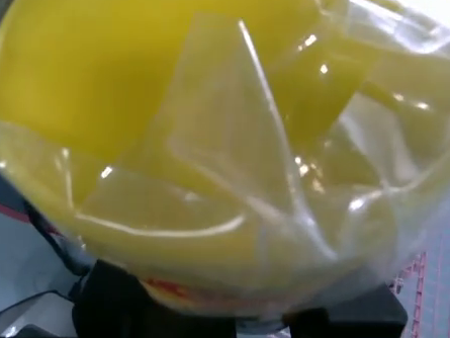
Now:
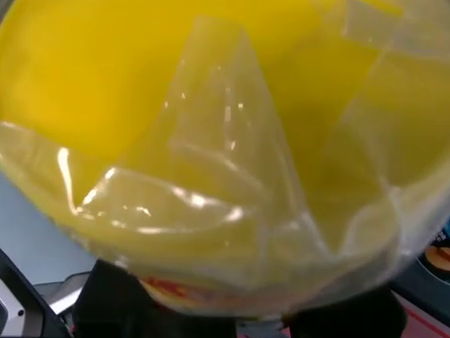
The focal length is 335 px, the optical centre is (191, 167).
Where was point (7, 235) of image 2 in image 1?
out of view
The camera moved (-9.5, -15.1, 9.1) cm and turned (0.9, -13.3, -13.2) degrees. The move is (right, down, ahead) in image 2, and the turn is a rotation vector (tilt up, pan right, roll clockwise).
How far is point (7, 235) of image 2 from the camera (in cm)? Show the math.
Same point in image 1: out of view, so can't triangulate
Estimated depth ≈ 132.7 cm
